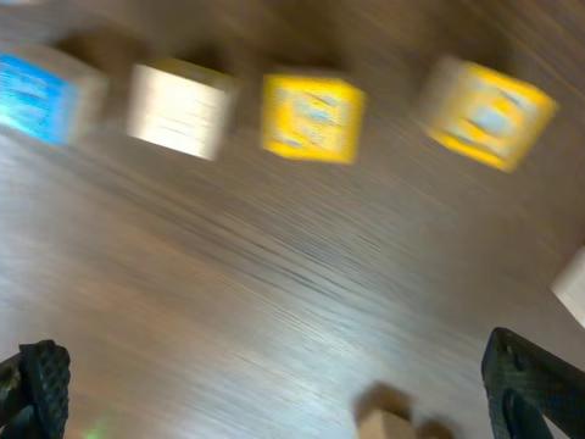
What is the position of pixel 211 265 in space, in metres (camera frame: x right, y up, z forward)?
(-0.048, -0.027, 0.230)

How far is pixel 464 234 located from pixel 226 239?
12.9cm

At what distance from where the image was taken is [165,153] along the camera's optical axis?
0.651 ft

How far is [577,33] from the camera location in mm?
170

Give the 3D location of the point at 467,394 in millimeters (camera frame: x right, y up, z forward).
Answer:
(118, -118, 275)

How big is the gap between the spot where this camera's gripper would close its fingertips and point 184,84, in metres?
0.109

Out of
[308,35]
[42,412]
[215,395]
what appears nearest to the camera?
[42,412]

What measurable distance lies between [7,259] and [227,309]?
0.141 m

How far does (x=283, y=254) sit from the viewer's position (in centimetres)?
22.5

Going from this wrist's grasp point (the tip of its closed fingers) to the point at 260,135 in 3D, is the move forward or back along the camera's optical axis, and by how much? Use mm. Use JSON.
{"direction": "forward", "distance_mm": 98}

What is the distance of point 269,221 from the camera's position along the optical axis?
21.6 centimetres

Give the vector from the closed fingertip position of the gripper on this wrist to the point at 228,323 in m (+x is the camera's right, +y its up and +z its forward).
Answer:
(-0.033, -0.033, 0.157)

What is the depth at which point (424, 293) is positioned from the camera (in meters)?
0.236

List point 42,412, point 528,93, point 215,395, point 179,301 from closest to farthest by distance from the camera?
point 42,412
point 528,93
point 179,301
point 215,395

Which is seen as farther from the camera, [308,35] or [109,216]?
[109,216]

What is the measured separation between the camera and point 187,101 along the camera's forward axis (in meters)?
0.156

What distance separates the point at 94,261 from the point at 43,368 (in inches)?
6.78

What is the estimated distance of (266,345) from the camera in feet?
0.853

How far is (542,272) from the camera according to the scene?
8.92 inches

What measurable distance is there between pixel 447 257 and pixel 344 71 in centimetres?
11.6

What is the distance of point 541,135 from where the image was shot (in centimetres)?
19.1

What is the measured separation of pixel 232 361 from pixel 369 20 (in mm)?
220

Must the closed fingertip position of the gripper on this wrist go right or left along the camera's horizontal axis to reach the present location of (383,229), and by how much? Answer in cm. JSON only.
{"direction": "right", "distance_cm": 5.6}

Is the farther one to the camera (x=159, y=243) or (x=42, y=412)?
(x=159, y=243)

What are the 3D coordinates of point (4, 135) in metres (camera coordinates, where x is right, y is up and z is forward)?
(-0.151, 0.044, 0.196)

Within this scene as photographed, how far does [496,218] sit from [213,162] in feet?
0.487

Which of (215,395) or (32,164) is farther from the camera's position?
(215,395)
